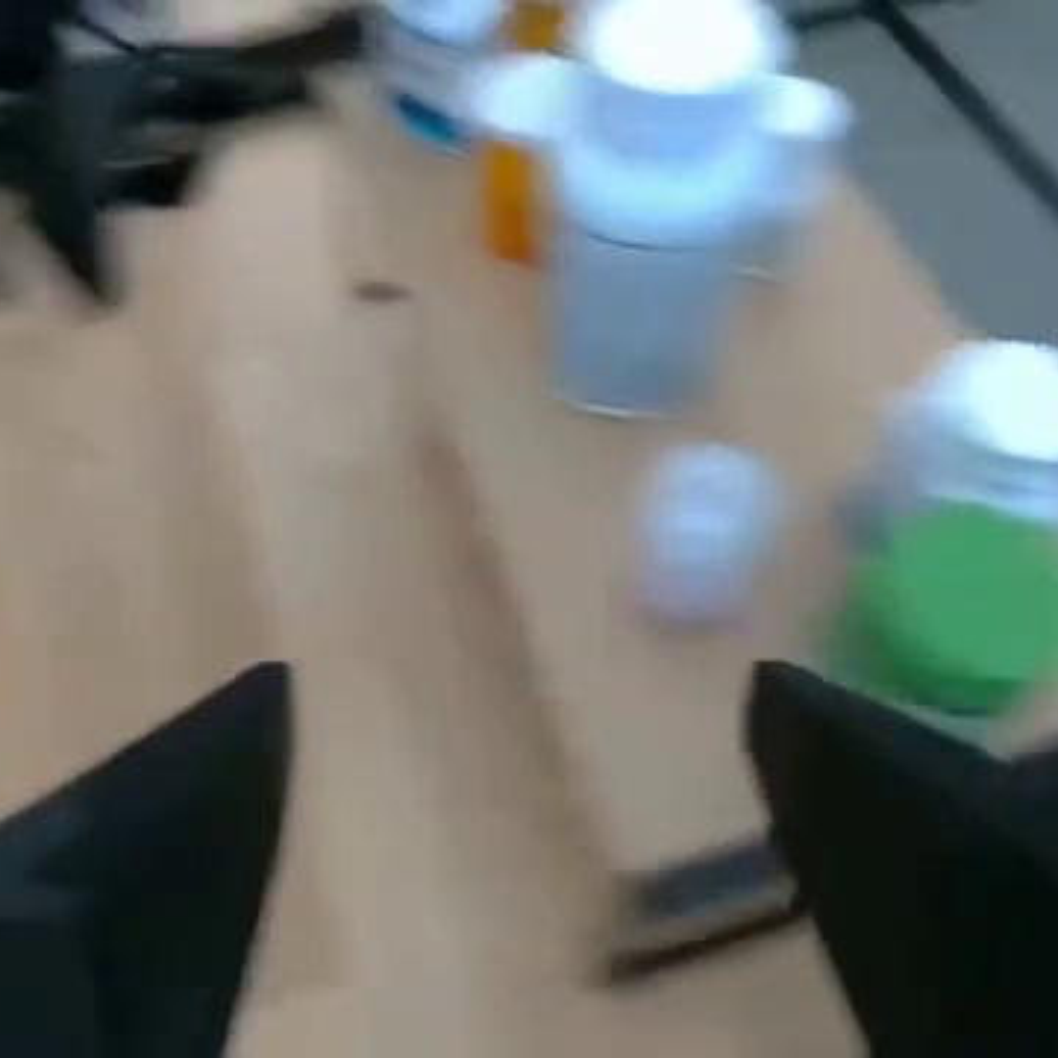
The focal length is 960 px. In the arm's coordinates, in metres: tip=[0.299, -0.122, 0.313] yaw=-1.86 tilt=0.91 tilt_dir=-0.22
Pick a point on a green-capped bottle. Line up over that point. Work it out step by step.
Green-capped bottle: pixel (965, 612)
Going straight down, the gripper lands at: (516, 993)
Gap right in the image ≈ 0.104 m
Gap up in the image ≈ 0.057 m
Image right, in the arm's axes = (cos(yaw), sin(yaw)) = (cos(-1.86), sin(-1.86)) = (-0.285, -0.958)
Image up, in the arm's axes = (-sin(yaw), cos(yaw)) = (0.958, -0.285)
Move = gap right × image right + gap up × image up = 0.104 × (-0.285, -0.958) + 0.057 × (0.958, -0.285) = (0.025, -0.116) m
New position = tip + move = (0.299, -0.122) + (0.025, -0.116) = (0.324, -0.238) m
Length of the move = √(0.025² + (-0.116)²) = 0.119 m
Lined up to begin with (within 0.02 m)? 0.119 ≥ 0.02, so no
